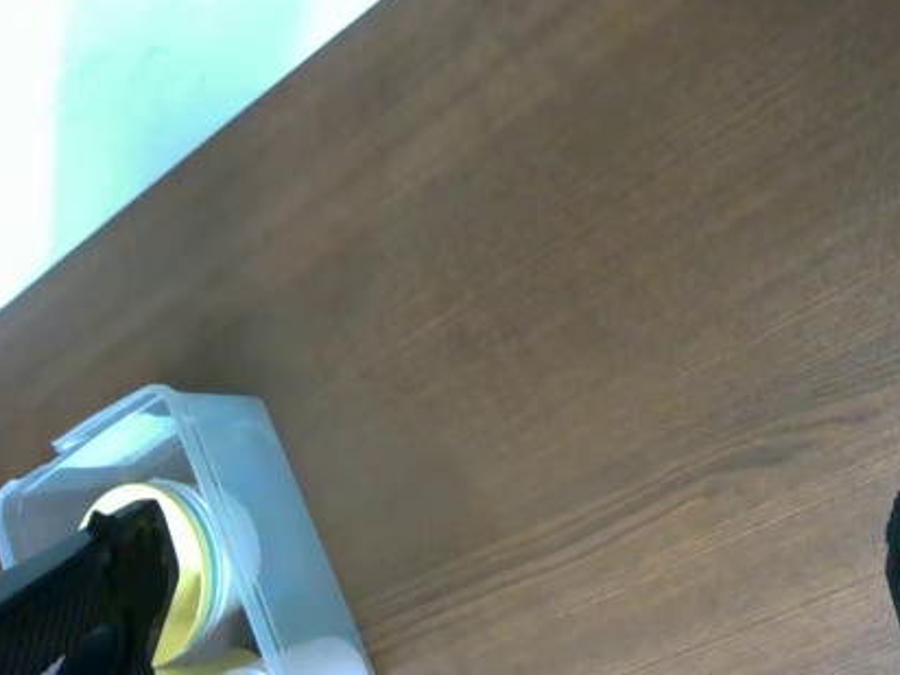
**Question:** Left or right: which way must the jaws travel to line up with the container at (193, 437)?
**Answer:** Left!

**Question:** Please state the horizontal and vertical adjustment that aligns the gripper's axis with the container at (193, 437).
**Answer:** Shift 8.0 inches to the left and 8.1 inches down.

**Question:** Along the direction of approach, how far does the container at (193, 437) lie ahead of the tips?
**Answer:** Roughly 11.4 inches ahead of the tips.

